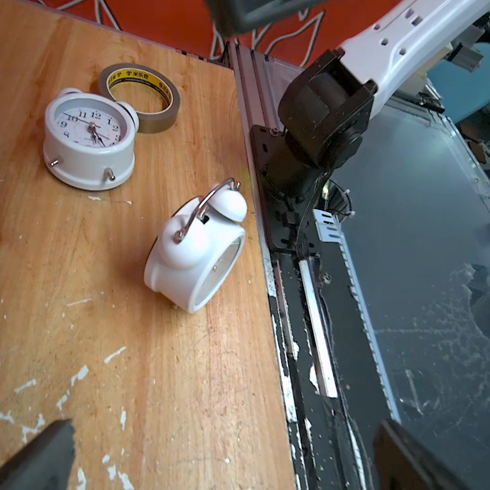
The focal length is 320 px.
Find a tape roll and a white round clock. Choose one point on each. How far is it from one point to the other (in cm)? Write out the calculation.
Tape roll: at (119, 73), depth: about 40.4 cm
White round clock: at (90, 125), depth: about 30.9 cm
Offset across the image: about 9.8 cm
Depth offset = 40.4 - 30.9 = 9.5 cm
Total distance = sqrt(offset across the image^2 + depth offset^2) = sqrt(9.8^2 + 9.5^2) = 13.6 cm
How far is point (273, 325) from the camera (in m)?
0.32
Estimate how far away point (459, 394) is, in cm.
35.7
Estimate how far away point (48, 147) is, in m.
0.30
